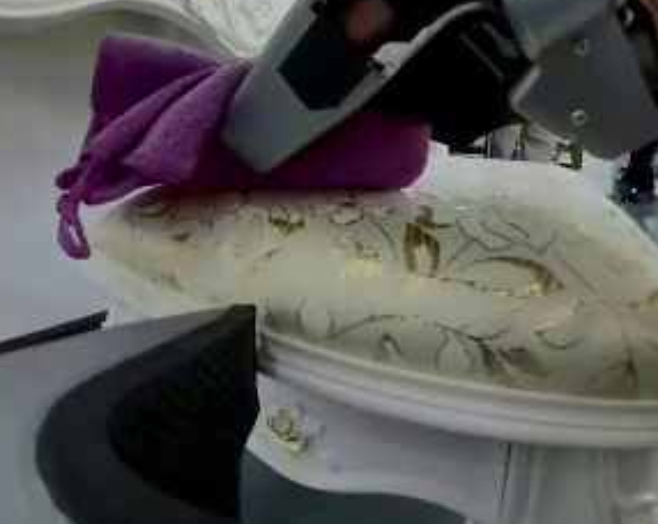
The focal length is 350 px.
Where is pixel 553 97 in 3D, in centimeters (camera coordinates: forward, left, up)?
(8.7, -7.0, 5.1)

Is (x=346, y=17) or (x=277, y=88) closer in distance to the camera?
(x=346, y=17)

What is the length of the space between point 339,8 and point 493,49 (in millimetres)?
53

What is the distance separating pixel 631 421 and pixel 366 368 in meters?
0.068

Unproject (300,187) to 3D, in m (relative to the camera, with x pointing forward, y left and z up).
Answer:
(0.149, 0.012, 0.030)

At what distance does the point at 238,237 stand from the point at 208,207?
1.03 inches

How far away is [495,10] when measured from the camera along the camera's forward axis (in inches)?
2.97

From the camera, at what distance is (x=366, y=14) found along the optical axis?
92 mm

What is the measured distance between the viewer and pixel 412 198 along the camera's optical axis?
0.457 feet

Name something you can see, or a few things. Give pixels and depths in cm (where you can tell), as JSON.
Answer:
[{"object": "cushion", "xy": [426, 263], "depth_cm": 10.0}, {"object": "cloth", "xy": [150, 125]}]

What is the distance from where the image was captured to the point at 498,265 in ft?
0.297

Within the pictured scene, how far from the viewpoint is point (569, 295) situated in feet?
0.251

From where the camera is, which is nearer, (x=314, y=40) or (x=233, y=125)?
(x=314, y=40)

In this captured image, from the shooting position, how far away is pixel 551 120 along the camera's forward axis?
3.68 inches

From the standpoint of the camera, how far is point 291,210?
0.478 feet

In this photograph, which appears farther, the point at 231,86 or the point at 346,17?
the point at 231,86

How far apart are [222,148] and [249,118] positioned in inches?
0.85

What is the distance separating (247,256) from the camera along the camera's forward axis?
0.418ft
